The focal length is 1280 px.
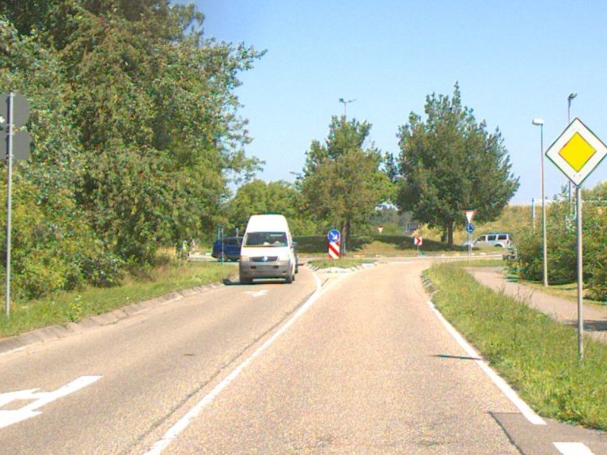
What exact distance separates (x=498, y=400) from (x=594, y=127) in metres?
4.53

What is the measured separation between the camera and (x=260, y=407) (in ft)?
38.1

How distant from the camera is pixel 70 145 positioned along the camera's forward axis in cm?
3363

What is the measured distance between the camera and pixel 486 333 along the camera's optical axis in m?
19.0

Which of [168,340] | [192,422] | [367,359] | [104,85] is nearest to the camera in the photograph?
[192,422]

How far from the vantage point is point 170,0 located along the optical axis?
157 ft

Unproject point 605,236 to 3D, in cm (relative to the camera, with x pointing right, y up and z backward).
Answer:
(1091, -29, -4550)

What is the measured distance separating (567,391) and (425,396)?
58.9 inches

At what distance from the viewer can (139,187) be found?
39149mm

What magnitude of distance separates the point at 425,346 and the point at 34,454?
965 cm

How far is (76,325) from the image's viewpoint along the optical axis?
2179cm

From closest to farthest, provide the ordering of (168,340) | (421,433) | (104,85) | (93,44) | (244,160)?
(421,433) < (168,340) < (104,85) < (93,44) < (244,160)

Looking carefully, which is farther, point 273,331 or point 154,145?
point 154,145

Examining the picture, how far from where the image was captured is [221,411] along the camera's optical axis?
11.3 meters

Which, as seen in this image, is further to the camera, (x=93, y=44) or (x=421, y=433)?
(x=93, y=44)

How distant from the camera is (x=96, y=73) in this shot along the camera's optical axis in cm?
3854

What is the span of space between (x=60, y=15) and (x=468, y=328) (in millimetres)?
24013

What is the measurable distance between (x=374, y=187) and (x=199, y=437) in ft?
223

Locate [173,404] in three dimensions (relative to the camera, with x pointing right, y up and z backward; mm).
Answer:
(-1191, -1554, -11858)

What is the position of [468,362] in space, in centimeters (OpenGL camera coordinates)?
(202, -159, -1559)

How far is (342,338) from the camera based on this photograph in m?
19.4

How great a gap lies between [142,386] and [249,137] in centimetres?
5686

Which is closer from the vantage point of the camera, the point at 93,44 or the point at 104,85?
the point at 104,85
